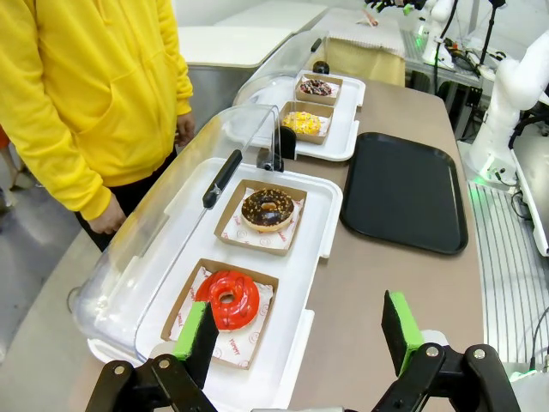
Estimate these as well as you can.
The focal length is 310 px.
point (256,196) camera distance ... 0.565 m
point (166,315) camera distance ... 0.437 m
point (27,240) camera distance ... 1.649 m
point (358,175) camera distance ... 0.656 m
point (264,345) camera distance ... 0.414 m
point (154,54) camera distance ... 0.520 m
